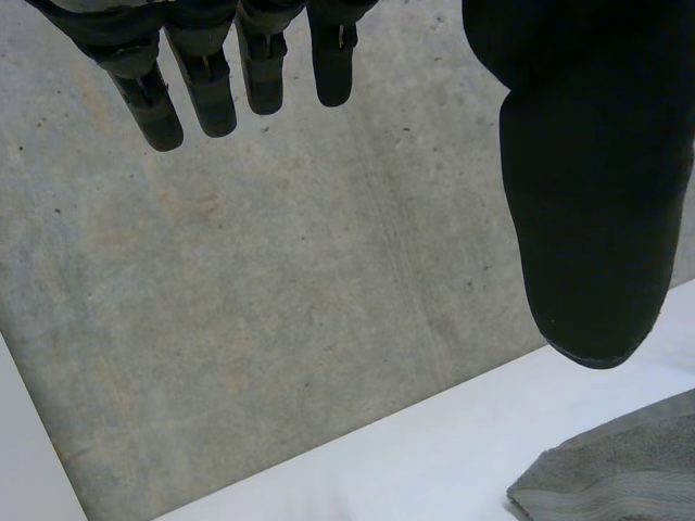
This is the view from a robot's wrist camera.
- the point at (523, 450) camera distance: 53.1 cm
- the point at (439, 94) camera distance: 68.2 cm
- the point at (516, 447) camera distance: 54.0 cm
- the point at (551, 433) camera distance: 54.7 cm
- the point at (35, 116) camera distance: 57.6 cm
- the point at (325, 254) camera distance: 66.3 cm
